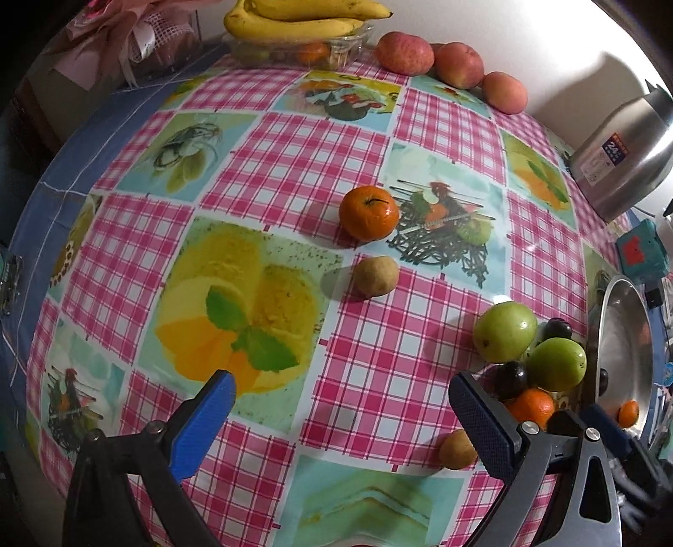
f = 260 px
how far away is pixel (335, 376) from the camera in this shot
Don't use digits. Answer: Fourteen centimetres.
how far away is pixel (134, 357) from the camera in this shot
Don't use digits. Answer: Thirteen centimetres.
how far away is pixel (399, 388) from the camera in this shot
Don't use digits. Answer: Fifteen centimetres.
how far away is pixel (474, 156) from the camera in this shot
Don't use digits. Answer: Twenty-one centimetres.
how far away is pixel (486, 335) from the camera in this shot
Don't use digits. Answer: Thirteen centimetres.
